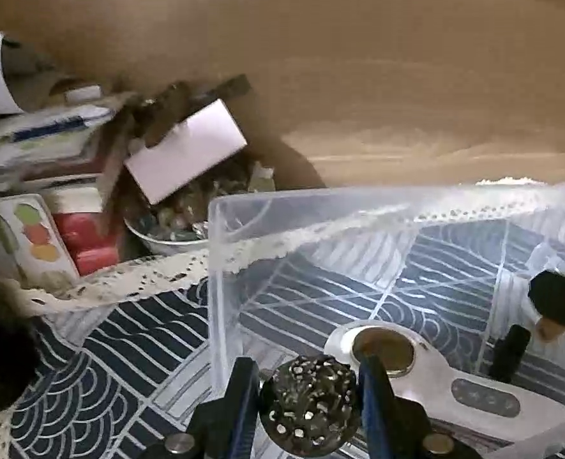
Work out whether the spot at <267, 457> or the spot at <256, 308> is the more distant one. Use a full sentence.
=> Comparing how far the spot at <267, 457> and the spot at <256, 308> are from the camera, the farther is the spot at <256, 308>.
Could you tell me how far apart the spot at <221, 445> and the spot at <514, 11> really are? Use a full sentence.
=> As the crow flies, the spot at <221, 445> to the spot at <514, 11> is 14.6in.
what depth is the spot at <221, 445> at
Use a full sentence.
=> The spot at <221, 445> has a depth from the camera of 2.9in.
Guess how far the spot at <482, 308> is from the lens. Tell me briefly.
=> The spot at <482, 308> appears at a camera distance of 9.3in.
